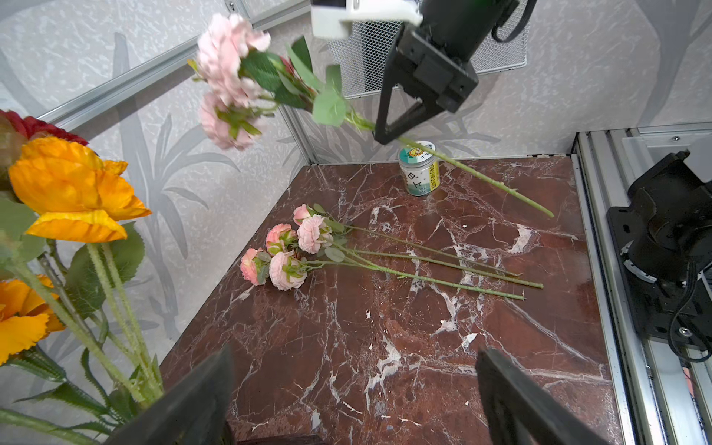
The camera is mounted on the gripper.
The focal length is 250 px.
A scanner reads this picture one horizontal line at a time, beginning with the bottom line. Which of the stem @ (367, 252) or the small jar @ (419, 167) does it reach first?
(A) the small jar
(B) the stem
B
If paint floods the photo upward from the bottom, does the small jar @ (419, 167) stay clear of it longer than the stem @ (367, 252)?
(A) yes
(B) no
A
